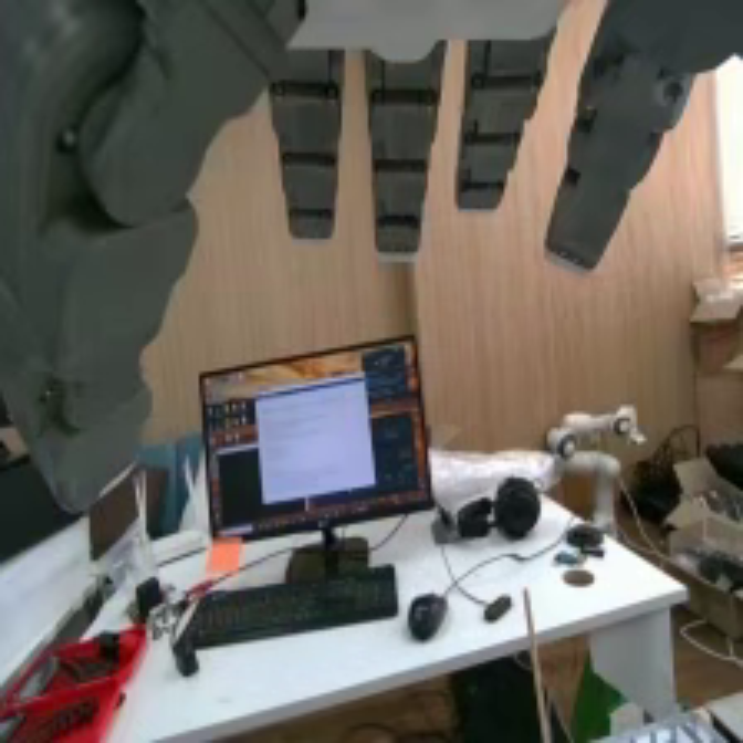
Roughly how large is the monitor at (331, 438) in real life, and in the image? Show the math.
Actual span ≈ 51.7 cm
Edge pixels: (206, 456), (422, 425)
Span in pixels = √((422 - 206)² + (456 - 425)²) = 218 px
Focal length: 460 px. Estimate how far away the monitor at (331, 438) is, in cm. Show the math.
Distance from the camera = focal length · actual span / span in pixels = 460 · 51.7 / 218 = 109.1 cm
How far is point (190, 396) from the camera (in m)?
2.56
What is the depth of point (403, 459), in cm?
107.5
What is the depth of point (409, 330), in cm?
271.2
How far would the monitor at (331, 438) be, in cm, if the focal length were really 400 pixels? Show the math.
Distance from the camera = focal length · actual span / span in pixels = 400 · 51.7 / 218 = 94.9 cm
